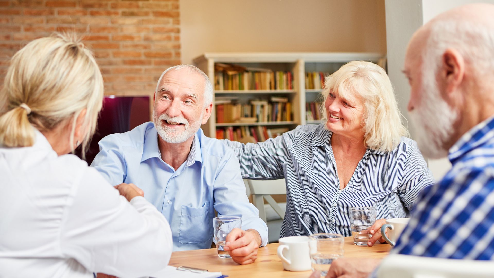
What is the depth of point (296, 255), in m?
1.169
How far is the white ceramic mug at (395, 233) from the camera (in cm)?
136.0
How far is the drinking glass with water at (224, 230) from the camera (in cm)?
132.0
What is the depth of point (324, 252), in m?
1.116
